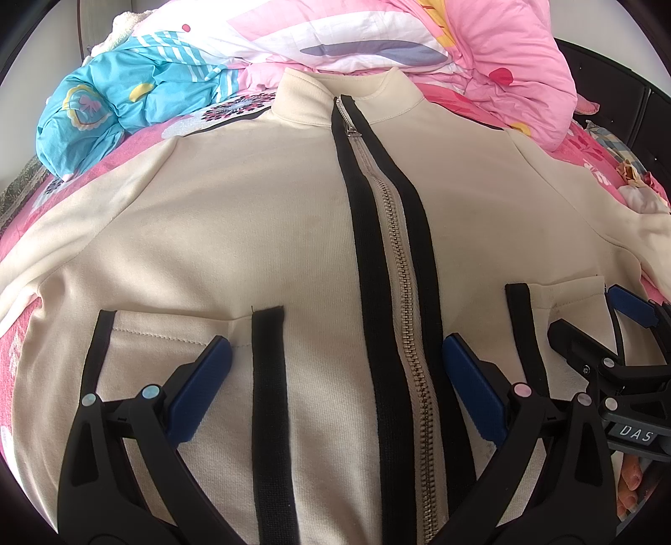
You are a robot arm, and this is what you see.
* **the surface at x=442, y=59 depth beyond the surface at x=148, y=341 (cm):** 24.4
* **the surface at x=174, y=214 depth beyond the surface at x=214, y=345 (cm):** 5.1
* **the surface at x=453, y=115 depth beyond the surface at x=376, y=177 (cm):** 10.0
* **the surface at x=378, y=185 z-depth (cm):** 15.0
* **the surface at x=442, y=59 / the surface at x=453, y=115 distance (cm):** 23.3
* **3D distance between the surface at x=174, y=214 and the surface at x=378, y=185 (cm):** 13.6
